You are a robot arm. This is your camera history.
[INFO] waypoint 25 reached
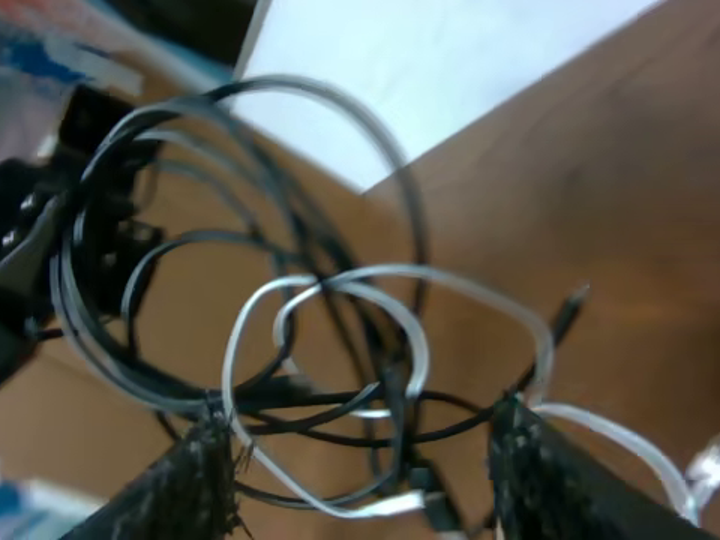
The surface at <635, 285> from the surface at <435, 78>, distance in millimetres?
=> 481 millimetres
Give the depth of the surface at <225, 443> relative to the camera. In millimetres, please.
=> 94 millimetres
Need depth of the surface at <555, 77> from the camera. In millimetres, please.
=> 595 millimetres
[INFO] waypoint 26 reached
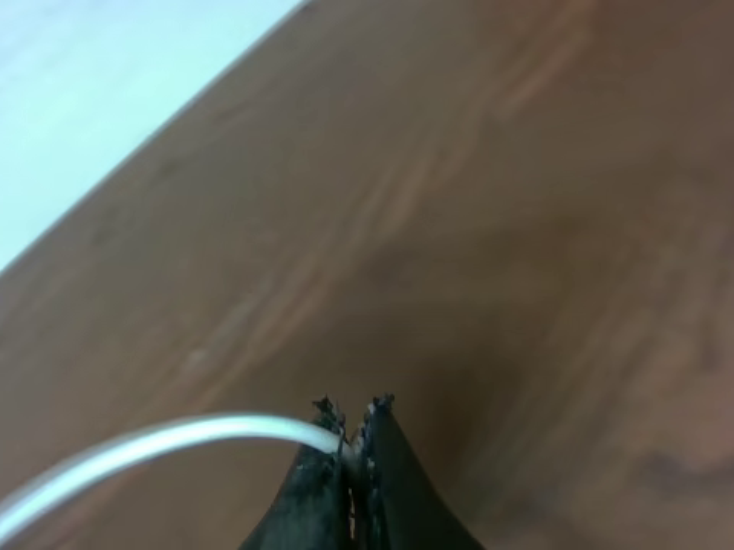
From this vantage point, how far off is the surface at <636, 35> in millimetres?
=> 333 millimetres
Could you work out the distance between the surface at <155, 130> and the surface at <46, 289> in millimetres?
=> 205 millimetres
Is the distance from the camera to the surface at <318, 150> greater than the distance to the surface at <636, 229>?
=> yes
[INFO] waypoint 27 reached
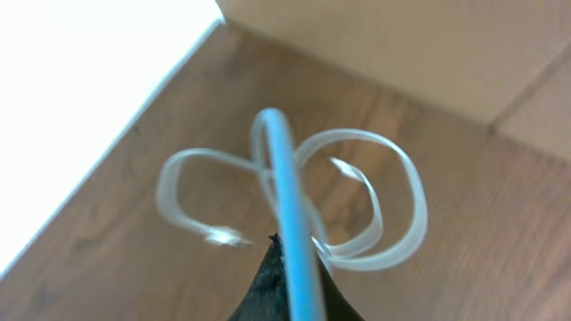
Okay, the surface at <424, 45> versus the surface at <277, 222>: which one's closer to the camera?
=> the surface at <424, 45>
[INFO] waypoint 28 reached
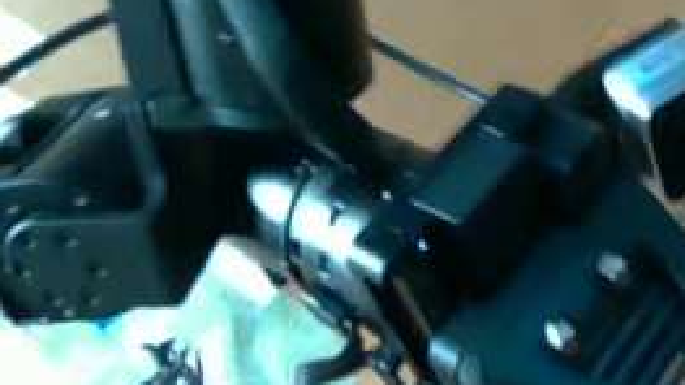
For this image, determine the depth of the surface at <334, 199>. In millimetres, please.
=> 238 millimetres
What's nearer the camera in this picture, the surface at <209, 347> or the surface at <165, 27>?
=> the surface at <165, 27>
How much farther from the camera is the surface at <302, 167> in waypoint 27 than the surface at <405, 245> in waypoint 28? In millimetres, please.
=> 154 millimetres
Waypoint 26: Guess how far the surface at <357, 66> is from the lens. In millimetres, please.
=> 444 millimetres
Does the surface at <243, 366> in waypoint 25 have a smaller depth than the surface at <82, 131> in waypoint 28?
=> no
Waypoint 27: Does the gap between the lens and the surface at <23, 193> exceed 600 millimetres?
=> no
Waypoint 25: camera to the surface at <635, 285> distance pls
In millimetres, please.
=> 341 millimetres
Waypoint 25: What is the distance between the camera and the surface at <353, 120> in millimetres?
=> 894 millimetres
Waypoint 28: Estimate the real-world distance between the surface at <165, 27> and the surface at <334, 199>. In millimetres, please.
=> 67 millimetres
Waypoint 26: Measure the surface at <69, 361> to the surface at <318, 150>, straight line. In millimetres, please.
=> 259 millimetres
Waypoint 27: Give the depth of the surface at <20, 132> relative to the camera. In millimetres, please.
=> 323 millimetres
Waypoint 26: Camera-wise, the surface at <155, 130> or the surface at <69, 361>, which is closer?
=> the surface at <69, 361>
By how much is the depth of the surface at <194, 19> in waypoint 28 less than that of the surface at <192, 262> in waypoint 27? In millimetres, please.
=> 99 millimetres
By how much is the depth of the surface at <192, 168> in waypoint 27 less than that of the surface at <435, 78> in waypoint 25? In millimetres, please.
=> 336 millimetres
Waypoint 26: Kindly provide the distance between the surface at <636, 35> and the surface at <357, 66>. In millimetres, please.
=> 219 millimetres
